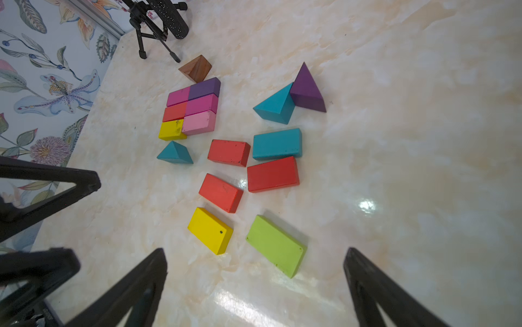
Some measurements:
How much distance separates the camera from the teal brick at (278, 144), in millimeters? The depth is 224 mm.
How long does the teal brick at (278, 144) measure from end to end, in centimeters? My estimate is 6.3 cm.
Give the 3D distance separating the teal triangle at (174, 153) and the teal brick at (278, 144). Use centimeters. About 16.5 cm.
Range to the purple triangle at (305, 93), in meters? 0.210 m, roughly.
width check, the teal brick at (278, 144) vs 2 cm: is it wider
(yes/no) yes
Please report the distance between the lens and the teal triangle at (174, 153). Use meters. Somewhere near 0.284 m.
